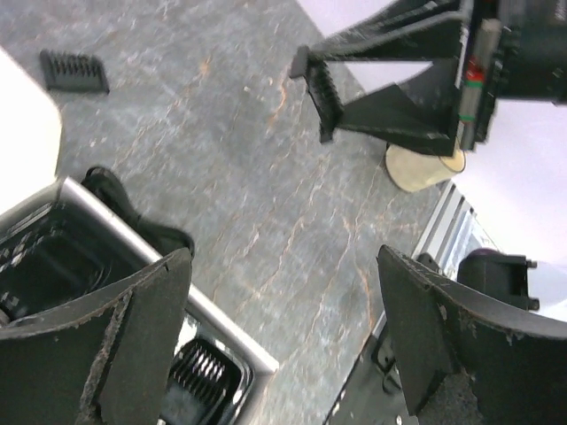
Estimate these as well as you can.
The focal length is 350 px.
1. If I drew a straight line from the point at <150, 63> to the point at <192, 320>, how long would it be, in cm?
27.9 cm
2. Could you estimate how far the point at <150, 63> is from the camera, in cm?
37.0 cm
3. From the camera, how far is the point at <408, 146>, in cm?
22.6 cm
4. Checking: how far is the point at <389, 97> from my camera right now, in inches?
9.3 in
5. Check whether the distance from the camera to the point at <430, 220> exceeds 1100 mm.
no
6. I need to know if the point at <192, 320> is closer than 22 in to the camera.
yes
